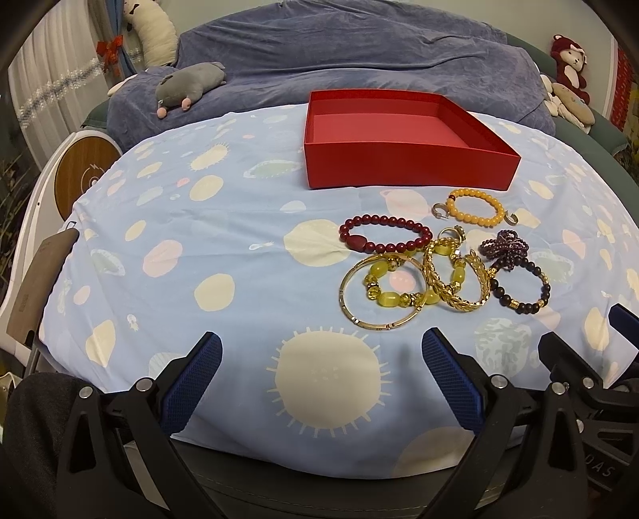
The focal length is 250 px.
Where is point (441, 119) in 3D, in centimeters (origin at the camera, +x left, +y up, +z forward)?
(-22.3, 25.6, 35.9)

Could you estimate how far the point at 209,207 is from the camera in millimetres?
238

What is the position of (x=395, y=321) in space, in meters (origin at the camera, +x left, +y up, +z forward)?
(-0.048, -0.039, 0.147)

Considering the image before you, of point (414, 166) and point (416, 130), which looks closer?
point (414, 166)

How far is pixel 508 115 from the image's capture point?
0.707m

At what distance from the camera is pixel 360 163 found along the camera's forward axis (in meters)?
0.214

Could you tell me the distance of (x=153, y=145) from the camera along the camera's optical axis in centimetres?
42.3

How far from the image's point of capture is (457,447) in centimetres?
9.0

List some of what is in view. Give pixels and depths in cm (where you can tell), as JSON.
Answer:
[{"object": "dark red bead bracelet", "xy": [385, 238]}, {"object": "round wooden disc", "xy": [84, 176]}, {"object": "grey plush toy", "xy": [188, 88], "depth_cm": 76.8}, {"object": "empty red box", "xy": [407, 160], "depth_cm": 20.8}]

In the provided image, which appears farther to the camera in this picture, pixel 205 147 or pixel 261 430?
pixel 205 147

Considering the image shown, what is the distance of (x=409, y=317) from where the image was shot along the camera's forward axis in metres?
0.147

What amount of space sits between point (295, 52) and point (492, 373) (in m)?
1.425

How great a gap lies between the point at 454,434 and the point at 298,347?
0.108m

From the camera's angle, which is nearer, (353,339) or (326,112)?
(353,339)

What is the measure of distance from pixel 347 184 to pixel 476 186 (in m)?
0.148

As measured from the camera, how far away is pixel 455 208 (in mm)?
201

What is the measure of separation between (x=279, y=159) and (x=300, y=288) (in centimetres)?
19.0

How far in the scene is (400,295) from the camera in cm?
15.4
